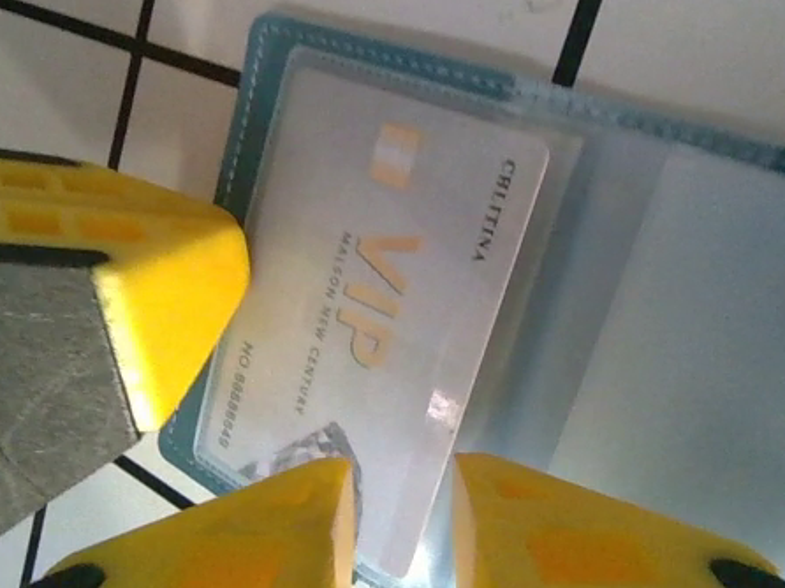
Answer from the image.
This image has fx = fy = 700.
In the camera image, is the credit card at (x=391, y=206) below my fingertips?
No.
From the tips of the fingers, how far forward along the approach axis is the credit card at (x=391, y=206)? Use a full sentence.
The credit card lies ahead of the gripper tips, along the gripper axis, by 4.9 centimeters.
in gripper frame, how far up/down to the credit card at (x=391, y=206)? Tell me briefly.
Shift 2.0 centimeters up.
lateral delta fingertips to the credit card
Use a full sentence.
Compared with the fingertips, the credit card sits off to the side by 0.1 centimeters to the left.
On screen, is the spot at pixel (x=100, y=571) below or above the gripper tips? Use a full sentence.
In the picture, the spot at pixel (x=100, y=571) is below the gripper tips.
